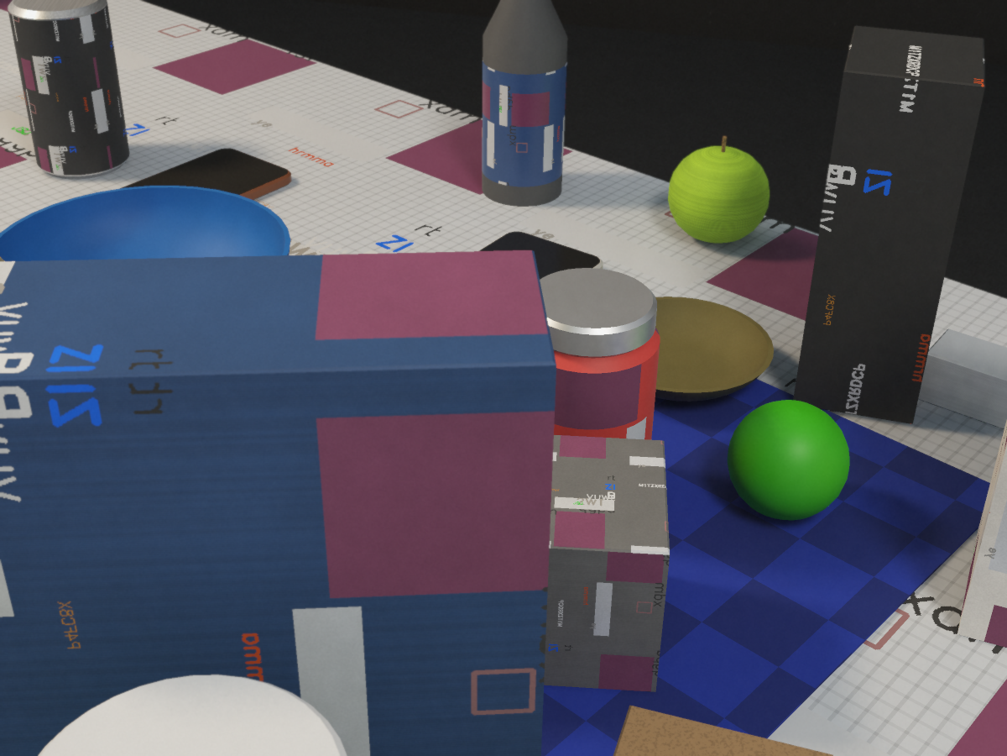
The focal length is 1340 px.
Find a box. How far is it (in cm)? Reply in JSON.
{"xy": [889, 218], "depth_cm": 65.6}
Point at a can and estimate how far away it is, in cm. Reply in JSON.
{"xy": [70, 86], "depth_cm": 92.5}
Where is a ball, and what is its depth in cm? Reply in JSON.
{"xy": [788, 459], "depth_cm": 60.7}
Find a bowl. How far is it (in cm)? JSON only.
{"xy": [706, 349], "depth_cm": 76.6}
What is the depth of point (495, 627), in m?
0.39
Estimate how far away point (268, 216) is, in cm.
81.7
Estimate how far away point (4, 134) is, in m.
1.03
